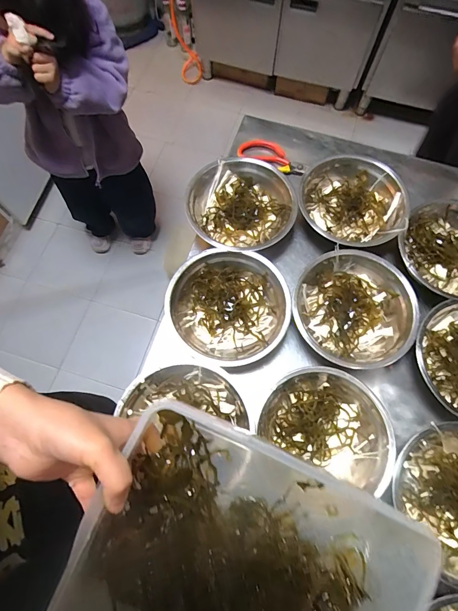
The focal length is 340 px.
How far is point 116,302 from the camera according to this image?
149.6cm

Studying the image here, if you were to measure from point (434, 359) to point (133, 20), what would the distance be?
2.518 m

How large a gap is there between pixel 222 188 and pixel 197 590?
1.937ft

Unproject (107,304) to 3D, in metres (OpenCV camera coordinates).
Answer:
(-0.537, -0.005, 1.499)

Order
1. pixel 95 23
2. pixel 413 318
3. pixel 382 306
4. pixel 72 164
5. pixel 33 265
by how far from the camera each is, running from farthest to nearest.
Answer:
pixel 33 265, pixel 72 164, pixel 95 23, pixel 382 306, pixel 413 318

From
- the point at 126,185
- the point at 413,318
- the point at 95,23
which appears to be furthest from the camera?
the point at 126,185

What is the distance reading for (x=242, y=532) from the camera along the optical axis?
33.9 cm

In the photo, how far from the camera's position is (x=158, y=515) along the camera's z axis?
1.081ft

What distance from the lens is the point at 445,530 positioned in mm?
463

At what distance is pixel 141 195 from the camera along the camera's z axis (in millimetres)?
1168

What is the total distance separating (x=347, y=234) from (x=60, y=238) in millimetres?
1274

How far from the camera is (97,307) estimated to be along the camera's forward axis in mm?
1510

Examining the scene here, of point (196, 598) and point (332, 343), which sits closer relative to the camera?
point (196, 598)

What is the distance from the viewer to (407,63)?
157.5cm

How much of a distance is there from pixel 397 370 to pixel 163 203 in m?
1.358

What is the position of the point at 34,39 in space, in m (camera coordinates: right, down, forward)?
(-0.350, -0.478, 0.610)

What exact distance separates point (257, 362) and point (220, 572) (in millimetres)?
260

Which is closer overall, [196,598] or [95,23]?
[196,598]

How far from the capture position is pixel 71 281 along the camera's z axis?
59.02 inches

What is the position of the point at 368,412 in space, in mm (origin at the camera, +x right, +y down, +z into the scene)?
(219, 169, 534)

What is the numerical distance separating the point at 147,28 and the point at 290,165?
2.165 m

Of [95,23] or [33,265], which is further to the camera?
[33,265]

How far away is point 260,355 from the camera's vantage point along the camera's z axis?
0.509m
